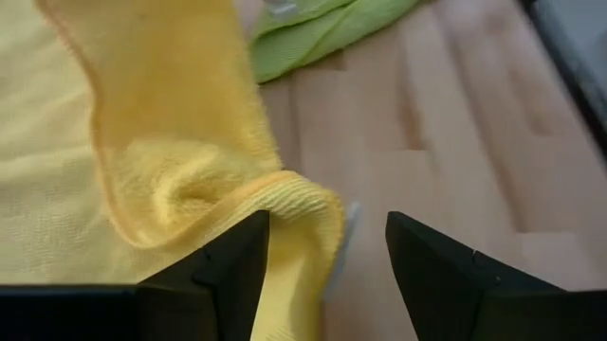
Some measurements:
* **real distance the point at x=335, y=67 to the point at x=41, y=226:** 0.192 m
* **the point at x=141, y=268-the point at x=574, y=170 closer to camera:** the point at x=141, y=268
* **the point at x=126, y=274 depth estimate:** 0.139 m
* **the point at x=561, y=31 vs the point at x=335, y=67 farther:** the point at x=561, y=31
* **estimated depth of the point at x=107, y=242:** 0.144 m
